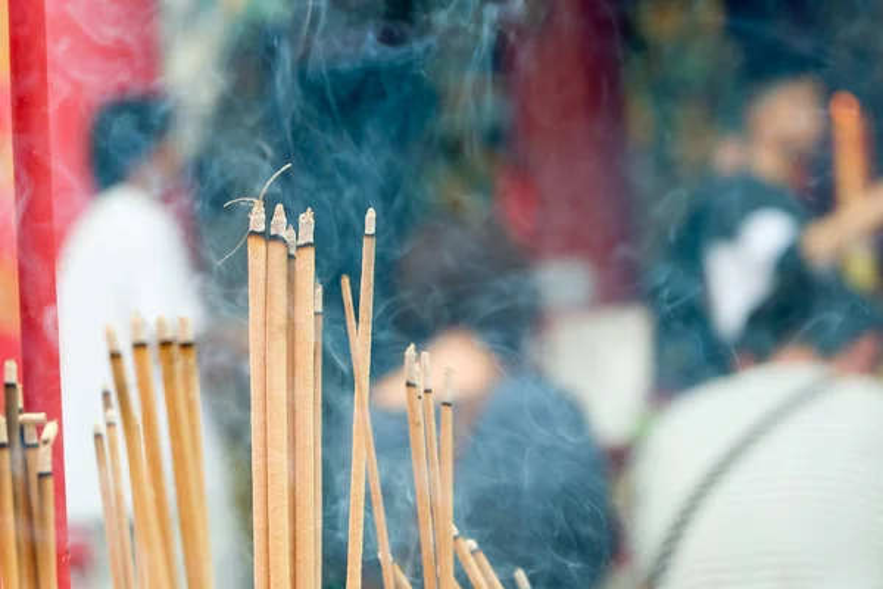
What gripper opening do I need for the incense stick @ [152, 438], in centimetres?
0.4

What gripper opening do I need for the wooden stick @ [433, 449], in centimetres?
0.3

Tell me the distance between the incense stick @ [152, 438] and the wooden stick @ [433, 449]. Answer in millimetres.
96

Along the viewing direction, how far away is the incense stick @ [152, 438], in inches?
16.8

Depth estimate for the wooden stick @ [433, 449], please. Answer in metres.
0.485

